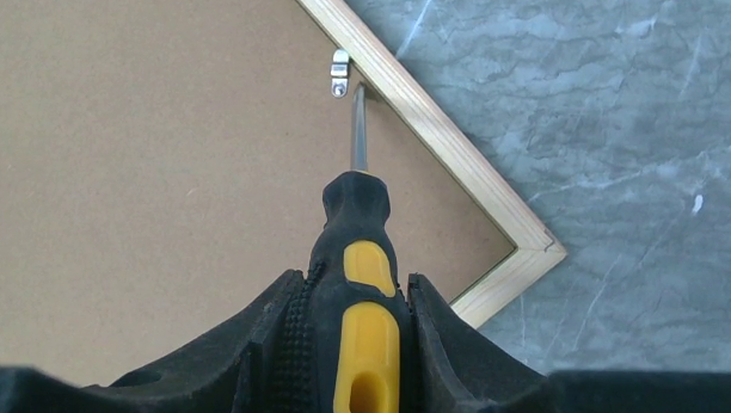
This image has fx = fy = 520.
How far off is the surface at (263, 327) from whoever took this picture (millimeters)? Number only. 98
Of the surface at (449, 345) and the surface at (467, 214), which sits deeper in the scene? surface at (467, 214)
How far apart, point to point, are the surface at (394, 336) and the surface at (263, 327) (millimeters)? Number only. 25
